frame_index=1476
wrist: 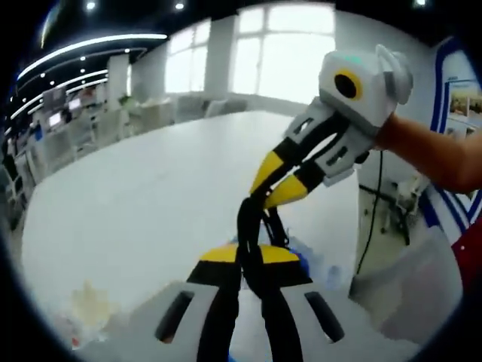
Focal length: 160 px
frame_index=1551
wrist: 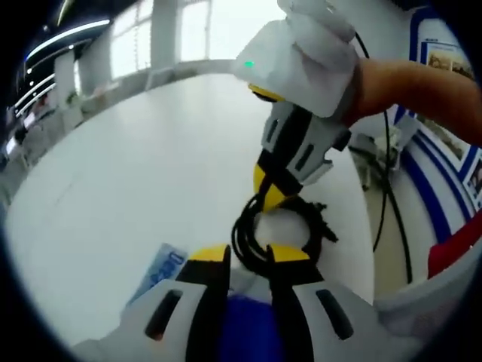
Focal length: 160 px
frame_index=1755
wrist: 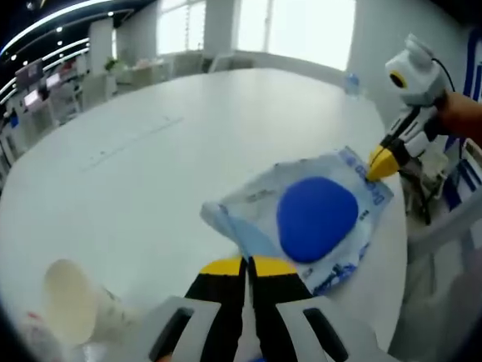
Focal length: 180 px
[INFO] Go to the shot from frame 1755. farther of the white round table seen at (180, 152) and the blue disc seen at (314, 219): the white round table
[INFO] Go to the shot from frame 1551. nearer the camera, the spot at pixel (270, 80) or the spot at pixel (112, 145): the spot at pixel (270, 80)
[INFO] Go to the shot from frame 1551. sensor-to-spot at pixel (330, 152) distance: 33 cm
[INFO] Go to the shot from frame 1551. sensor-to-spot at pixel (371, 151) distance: 122 cm
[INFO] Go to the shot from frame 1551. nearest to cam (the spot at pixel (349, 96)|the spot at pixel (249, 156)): the spot at pixel (349, 96)
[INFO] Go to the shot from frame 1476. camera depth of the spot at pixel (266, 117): 152 cm
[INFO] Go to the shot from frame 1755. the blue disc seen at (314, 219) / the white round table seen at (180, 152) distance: 26 cm
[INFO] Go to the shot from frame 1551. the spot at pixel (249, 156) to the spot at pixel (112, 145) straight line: 37 cm
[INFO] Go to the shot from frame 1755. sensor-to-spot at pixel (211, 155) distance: 31 cm
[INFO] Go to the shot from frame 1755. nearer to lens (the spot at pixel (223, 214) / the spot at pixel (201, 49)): the spot at pixel (223, 214)
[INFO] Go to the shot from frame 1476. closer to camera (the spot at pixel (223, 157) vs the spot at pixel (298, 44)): the spot at pixel (223, 157)
